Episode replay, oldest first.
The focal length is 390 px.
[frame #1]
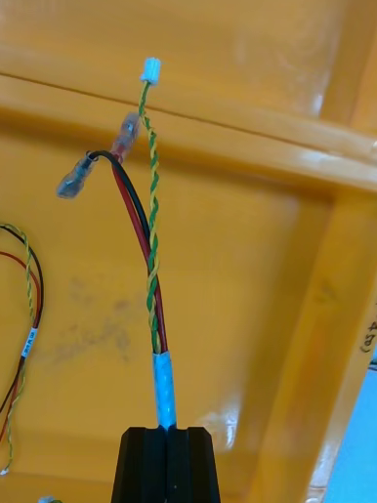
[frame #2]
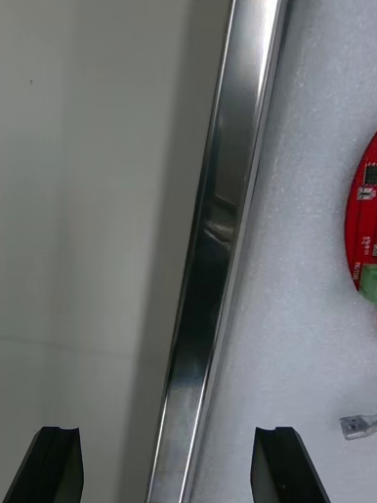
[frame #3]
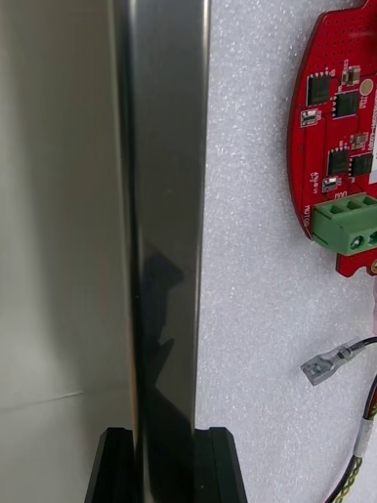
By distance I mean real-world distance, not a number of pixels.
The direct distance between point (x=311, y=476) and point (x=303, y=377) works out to 90 mm.
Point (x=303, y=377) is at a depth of 186 mm.
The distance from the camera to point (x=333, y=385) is 199 mm.
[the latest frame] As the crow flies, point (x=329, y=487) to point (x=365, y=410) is 68 mm.
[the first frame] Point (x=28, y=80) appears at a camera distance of 183 mm.
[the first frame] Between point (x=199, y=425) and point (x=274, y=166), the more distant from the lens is point (x=199, y=425).
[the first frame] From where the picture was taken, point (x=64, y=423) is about 294 mm away.
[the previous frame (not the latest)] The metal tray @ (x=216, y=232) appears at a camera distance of 98 mm.
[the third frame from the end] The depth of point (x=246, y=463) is 330 mm.
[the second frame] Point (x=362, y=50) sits 110 mm from the camera.
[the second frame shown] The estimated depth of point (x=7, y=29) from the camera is 110 mm.
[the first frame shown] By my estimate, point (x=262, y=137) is 207 mm from the camera.
